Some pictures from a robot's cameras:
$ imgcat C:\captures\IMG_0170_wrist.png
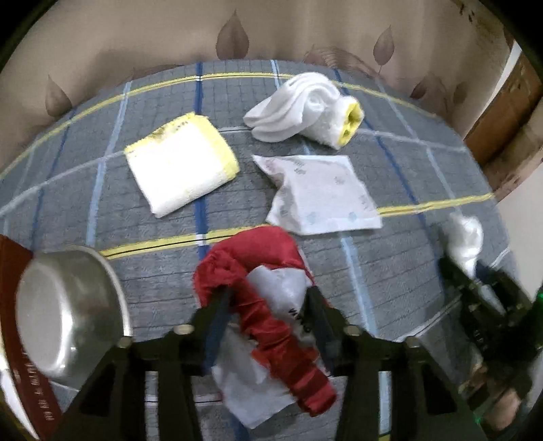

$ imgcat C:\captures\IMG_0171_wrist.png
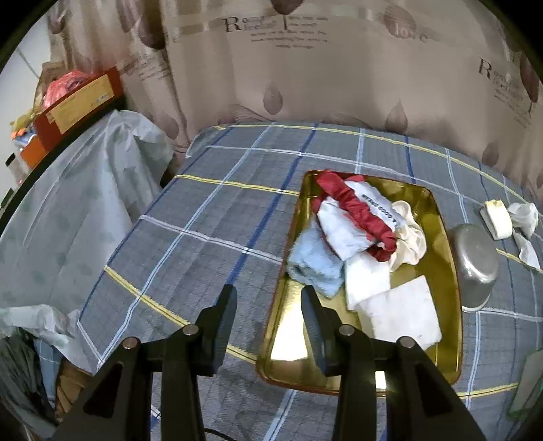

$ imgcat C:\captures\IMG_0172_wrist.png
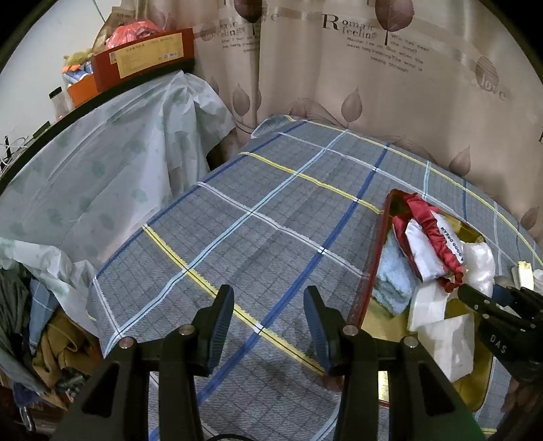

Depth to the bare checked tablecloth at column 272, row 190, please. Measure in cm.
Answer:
29.9 centimetres
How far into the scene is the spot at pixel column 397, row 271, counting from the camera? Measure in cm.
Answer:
17.1 centimetres
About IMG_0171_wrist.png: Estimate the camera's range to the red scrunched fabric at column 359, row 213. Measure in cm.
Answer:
18.5 centimetres
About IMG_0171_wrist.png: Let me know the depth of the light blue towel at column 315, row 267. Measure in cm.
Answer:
18.5 centimetres
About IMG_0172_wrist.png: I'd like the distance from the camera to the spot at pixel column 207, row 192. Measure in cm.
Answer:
30.0 centimetres
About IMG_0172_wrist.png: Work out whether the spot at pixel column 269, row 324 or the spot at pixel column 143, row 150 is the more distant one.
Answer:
the spot at pixel column 143, row 150
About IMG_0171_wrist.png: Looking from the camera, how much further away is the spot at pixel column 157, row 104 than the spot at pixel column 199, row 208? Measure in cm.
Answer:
9.0 centimetres
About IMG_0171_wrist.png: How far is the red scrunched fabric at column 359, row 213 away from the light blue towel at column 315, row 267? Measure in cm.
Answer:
6.7 centimetres
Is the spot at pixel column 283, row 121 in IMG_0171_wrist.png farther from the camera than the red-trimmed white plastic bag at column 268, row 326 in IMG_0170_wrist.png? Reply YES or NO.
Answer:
YES
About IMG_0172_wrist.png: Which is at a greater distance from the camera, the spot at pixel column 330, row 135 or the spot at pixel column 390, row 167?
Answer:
the spot at pixel column 330, row 135
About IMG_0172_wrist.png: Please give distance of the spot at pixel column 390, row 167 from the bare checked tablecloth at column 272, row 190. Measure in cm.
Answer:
24.3 centimetres
